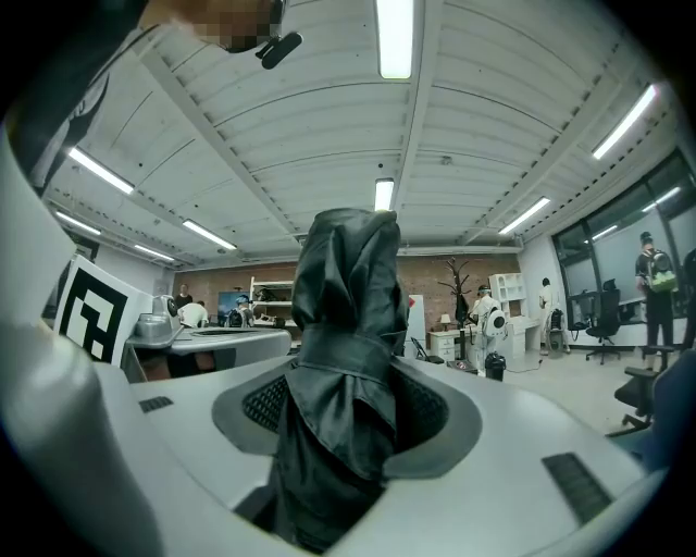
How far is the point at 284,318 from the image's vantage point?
3.718 meters

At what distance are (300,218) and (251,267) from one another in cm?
242.3

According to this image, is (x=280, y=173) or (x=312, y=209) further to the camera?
(x=312, y=209)

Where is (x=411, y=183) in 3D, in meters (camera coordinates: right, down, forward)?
(0.898, -1.307, 2.041)

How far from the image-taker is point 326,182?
2052mm

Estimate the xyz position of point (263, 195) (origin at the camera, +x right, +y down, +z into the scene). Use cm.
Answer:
(-123.3, -119.7, 212.7)

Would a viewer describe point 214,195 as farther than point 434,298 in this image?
No

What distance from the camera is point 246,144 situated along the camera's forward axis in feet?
4.403

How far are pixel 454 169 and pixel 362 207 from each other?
148.3 centimetres

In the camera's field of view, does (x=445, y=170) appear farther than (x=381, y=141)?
Yes

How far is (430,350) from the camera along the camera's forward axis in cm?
314.7

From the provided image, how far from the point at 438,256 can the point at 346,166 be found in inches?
119.02

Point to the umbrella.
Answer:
[339, 359]

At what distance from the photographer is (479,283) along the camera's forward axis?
337.9 cm

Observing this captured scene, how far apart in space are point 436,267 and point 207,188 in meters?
4.690

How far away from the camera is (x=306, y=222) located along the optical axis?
3.045 meters

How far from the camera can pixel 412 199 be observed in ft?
7.850

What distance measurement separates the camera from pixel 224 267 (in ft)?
14.142
